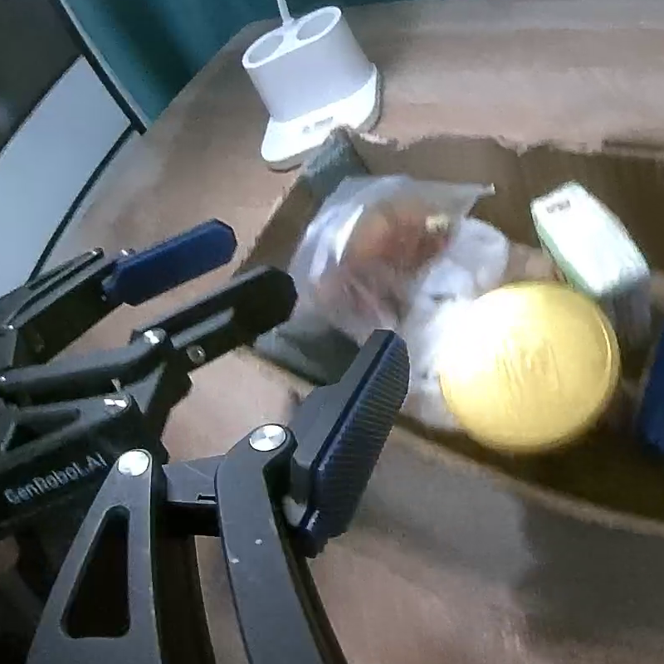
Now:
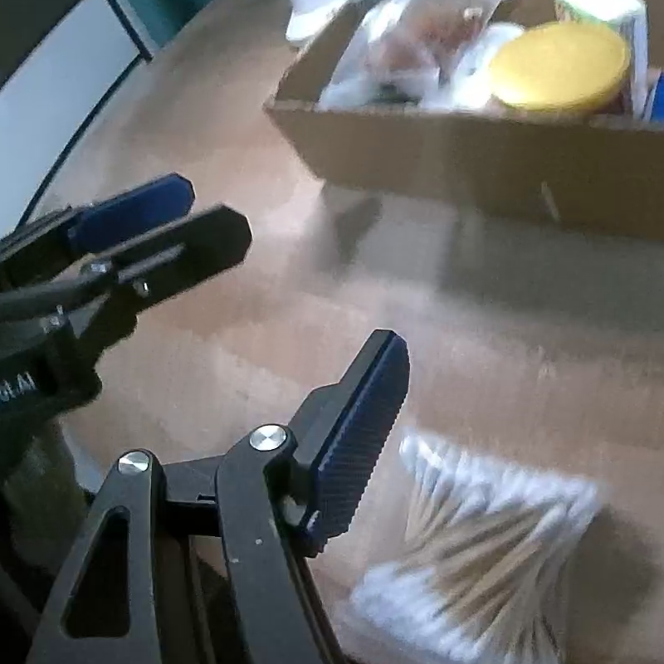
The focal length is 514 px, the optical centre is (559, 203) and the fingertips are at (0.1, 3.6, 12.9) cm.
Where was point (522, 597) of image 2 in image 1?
out of view
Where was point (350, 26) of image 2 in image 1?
[305, 212]
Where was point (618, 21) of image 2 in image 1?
[611, 293]
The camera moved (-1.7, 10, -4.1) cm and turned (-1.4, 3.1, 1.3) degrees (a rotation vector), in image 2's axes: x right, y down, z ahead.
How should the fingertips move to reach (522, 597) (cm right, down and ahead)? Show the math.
Same point in image 1: out of view, so can't triangulate
Depth by eye ≈ 12.0 cm
Right of the camera ≈ -1.1 cm
Down from the camera ≈ 11.8 cm
Offset = (right, down, depth) - fingertips = (-1.1, 11.8, 12.0) - (0.1, 3.6, 12.9) = (-1.2, 8.2, -0.9) cm
Would the fingertips close on that exact spot? no
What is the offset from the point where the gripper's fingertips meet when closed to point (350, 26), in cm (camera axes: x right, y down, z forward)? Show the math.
Same point in image 1: (305, 212)
Lens distortion: too large to triangulate
Depth by eye ≈ 27.0 cm
Right of the camera ≈ -12.2 cm
Down from the camera ≈ -10.4 cm
Offset = (right, down, depth) - fingertips = (-12.2, -10.4, 27.0) - (0.1, 3.6, 12.9) = (-12.3, -14.0, 14.1) cm
Would the fingertips close on that exact spot? no
